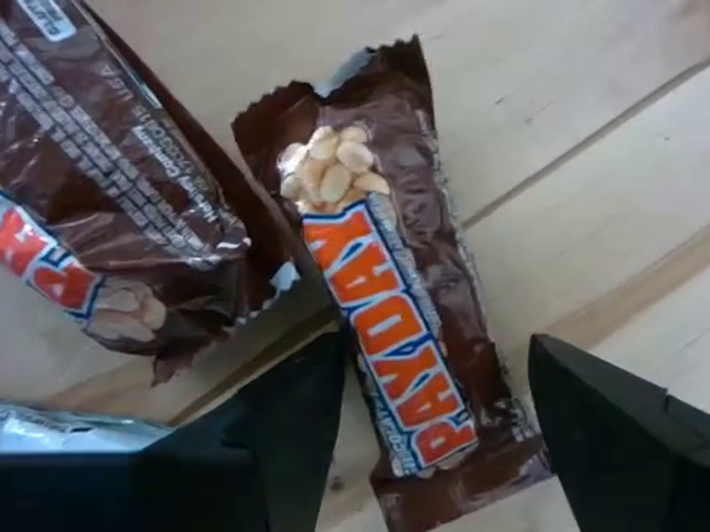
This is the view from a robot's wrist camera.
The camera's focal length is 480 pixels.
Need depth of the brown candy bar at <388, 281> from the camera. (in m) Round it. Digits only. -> 0.09
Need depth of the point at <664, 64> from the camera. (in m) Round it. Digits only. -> 0.11
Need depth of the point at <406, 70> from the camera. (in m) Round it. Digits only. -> 0.08
